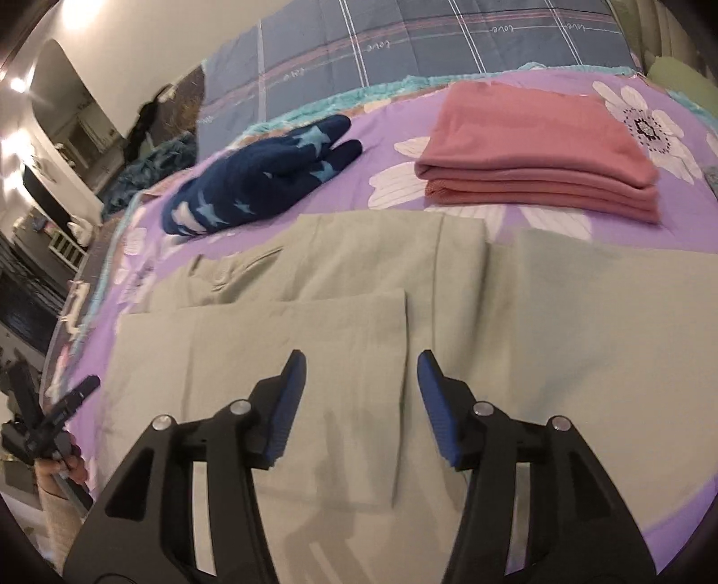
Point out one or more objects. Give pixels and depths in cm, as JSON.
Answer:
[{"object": "folded pink garment", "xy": [537, 148], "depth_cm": 13.9}, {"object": "blue plaid pillow", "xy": [403, 50], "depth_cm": 51.1}, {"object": "pale grey-green garment", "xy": [341, 314], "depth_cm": 16.4}]

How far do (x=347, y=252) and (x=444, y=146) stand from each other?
10.8 centimetres

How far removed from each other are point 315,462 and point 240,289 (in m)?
0.150

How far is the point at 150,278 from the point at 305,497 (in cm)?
42.1

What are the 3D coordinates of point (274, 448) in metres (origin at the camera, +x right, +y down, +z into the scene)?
(-0.025, 0.047, 0.067)

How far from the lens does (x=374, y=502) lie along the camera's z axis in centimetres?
9.9

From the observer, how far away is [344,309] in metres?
0.166

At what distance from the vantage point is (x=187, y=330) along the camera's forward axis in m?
0.221

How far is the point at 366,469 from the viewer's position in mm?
110

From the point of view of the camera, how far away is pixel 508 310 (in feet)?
0.396

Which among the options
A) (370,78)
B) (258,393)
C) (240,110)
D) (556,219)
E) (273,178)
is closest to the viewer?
(258,393)

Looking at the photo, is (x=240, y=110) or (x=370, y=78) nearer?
(x=370, y=78)

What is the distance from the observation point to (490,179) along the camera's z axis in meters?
0.156

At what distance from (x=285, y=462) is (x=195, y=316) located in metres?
0.165

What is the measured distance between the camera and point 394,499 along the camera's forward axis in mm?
97

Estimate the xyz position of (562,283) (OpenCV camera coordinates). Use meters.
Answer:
(0.107, -0.001, 0.116)

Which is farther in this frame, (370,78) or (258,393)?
(370,78)

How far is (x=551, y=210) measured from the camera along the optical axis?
0.142m
